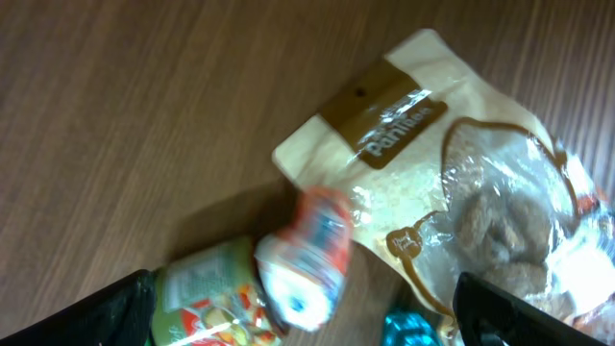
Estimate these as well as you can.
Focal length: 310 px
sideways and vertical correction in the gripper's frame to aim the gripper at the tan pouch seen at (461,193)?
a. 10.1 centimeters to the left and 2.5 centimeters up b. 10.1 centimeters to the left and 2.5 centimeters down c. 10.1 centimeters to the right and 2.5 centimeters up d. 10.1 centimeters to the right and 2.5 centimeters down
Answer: d.
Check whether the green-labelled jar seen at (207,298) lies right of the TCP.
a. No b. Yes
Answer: a.
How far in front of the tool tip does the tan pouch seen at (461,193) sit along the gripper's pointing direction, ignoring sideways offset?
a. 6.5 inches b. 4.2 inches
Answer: b.
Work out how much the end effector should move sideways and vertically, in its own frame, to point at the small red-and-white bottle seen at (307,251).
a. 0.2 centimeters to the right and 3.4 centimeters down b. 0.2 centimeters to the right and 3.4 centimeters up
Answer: a.
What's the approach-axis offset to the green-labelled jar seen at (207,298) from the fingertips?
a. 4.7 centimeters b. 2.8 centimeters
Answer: a.
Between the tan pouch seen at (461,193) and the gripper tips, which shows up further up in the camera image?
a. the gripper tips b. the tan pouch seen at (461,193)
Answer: b.
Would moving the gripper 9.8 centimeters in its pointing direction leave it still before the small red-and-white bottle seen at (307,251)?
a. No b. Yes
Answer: a.
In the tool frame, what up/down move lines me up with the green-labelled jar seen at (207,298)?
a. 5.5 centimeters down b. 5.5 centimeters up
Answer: a.
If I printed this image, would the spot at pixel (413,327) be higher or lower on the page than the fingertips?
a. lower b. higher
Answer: a.
